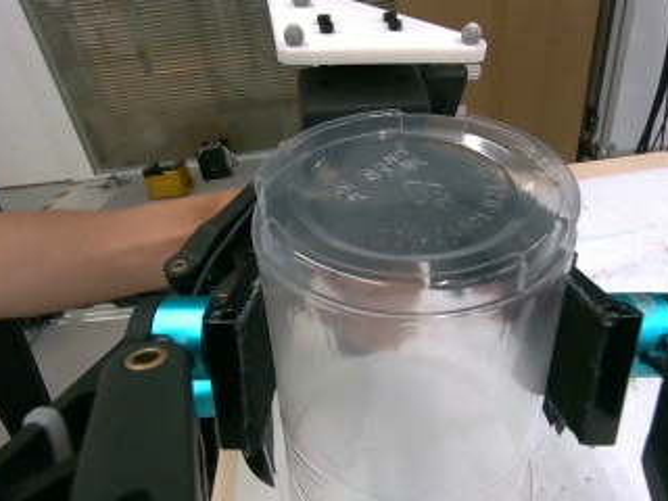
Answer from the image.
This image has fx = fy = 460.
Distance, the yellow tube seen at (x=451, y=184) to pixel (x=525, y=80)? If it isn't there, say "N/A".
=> N/A
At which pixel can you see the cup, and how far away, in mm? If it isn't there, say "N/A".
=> (x=412, y=314), 66 mm
